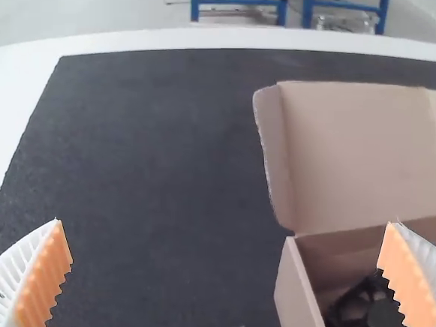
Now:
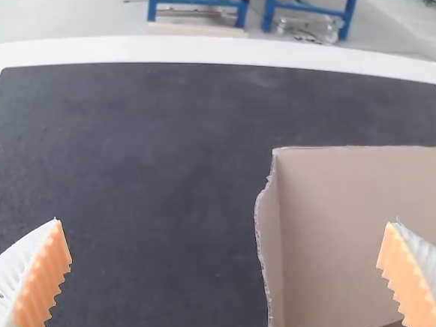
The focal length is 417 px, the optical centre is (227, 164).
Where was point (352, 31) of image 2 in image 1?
[387, 27]
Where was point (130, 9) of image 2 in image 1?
[172, 10]
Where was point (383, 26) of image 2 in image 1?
[418, 21]
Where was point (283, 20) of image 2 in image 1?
[322, 17]
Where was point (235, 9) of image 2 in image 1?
[274, 8]
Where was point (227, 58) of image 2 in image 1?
[261, 44]
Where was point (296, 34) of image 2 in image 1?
[334, 29]
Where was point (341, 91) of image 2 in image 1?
[363, 70]
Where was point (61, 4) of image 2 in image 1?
[103, 7]
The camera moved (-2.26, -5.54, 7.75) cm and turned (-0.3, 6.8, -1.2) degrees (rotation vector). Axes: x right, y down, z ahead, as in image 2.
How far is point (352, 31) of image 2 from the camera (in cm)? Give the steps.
In image 1: (387, 27)
Lens distortion: too large to triangulate
Depth by eye ≈ 327.9 cm
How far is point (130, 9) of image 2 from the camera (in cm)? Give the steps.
In image 1: (172, 10)
Lens distortion: too large to triangulate
Depth by eye ≈ 308.8 cm
